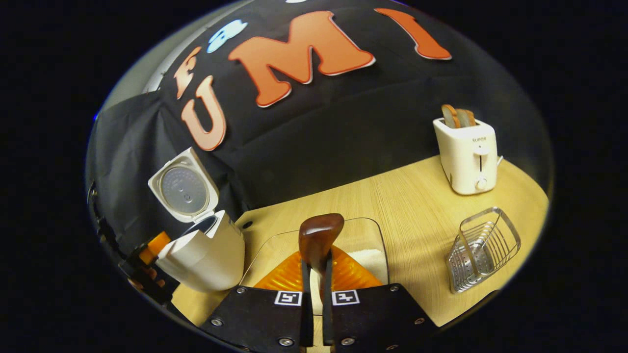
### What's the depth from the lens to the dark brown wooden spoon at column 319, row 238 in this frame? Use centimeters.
It's 9.0 cm away.

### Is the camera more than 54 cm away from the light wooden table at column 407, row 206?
No.

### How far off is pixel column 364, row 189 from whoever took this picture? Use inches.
That's 19.7 in.

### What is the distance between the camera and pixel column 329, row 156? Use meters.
Somewhere near 0.513 m.

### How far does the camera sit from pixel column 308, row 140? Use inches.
Depth: 19.1 in.

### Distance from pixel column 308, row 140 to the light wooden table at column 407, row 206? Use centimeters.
I'd say 36.2 cm.

